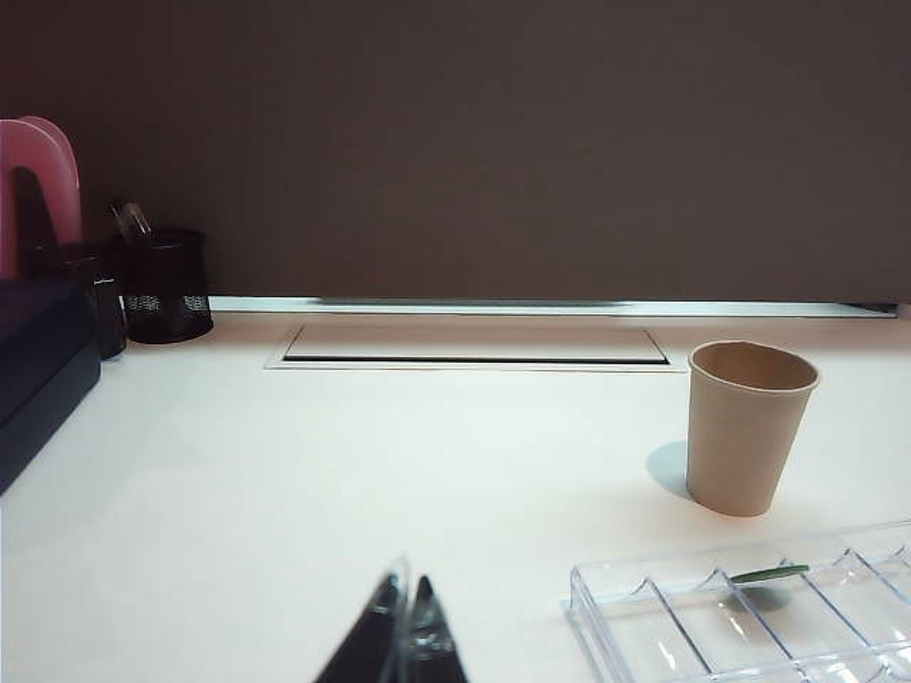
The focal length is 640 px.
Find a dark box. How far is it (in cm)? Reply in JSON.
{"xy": [37, 379], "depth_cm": 44.9}
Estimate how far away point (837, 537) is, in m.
0.38
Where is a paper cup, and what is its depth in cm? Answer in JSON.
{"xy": [746, 429], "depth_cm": 37.0}
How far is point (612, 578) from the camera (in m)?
0.35
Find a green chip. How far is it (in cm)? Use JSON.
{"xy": [769, 574], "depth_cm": 31.8}
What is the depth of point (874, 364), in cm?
62.2
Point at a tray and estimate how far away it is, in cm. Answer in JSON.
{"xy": [612, 604], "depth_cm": 32.8}
